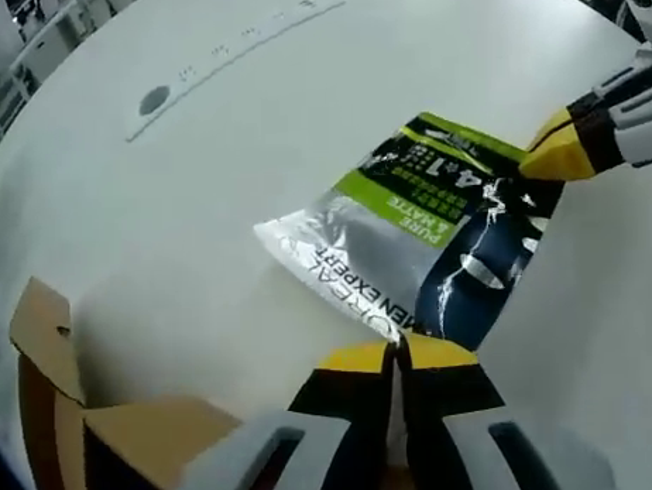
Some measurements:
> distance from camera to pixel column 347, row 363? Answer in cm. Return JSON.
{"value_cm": 9}
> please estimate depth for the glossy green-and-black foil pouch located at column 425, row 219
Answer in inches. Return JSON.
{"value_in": 6}
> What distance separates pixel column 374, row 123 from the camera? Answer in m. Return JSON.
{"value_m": 0.20}
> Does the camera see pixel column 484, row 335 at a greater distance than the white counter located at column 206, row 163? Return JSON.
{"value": false}
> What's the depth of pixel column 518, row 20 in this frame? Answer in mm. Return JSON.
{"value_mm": 235}
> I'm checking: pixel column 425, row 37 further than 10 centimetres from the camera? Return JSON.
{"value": true}
